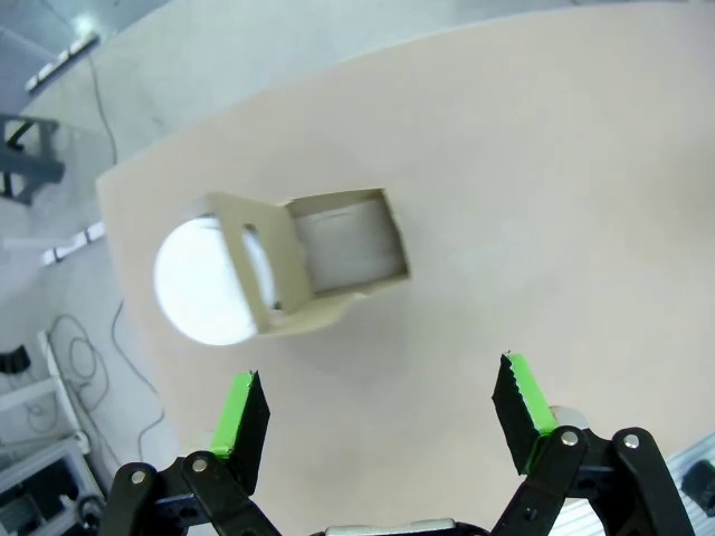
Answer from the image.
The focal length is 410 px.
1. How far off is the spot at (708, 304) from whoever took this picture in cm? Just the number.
38.2
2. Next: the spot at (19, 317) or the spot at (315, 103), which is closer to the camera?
spot at (315, 103)
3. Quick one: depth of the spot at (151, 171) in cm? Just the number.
44.6
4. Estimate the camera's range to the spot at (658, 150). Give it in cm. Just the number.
38.1
